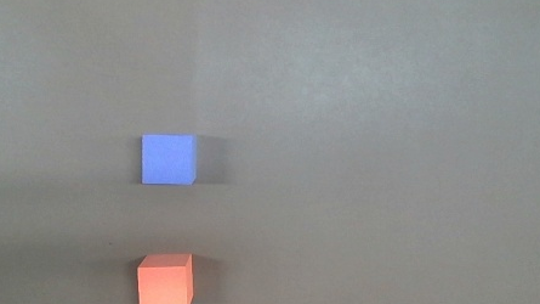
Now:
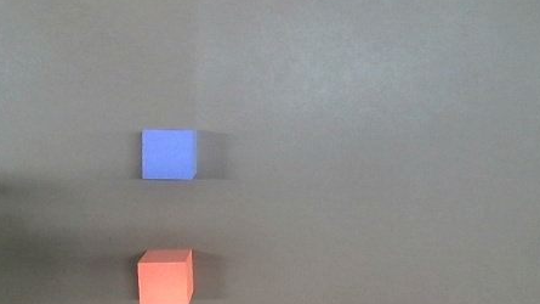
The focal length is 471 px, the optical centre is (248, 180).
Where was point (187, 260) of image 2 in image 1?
[187, 265]
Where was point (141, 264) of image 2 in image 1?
[141, 269]
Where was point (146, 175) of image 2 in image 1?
[146, 180]
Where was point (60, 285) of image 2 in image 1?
[59, 289]
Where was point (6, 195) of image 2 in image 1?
[7, 200]
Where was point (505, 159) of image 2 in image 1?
[503, 164]
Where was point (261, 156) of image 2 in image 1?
[260, 161]
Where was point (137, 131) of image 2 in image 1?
[138, 136]
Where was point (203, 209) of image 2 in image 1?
[202, 214]
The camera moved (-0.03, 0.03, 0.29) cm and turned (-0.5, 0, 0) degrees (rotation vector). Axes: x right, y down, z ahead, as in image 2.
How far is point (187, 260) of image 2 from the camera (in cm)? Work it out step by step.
Match in image 1: (187, 265)
Lens distortion: small
Without the rotation = (187, 265) rotated by (0.5, 0, 0) degrees = (187, 261)
Disparity in y = 261 − 260 = 1 px, too small to triangulate
Depth ≈ 61.4 cm
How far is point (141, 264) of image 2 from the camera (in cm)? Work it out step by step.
Match in image 1: (141, 269)
Lens distortion: small
Without the rotation = (141, 269) rotated by (0.5, 0, 0) degrees = (141, 265)
Disparity in y = 265 − 264 = 1 px, too small to triangulate
Depth ≈ 59.2 cm
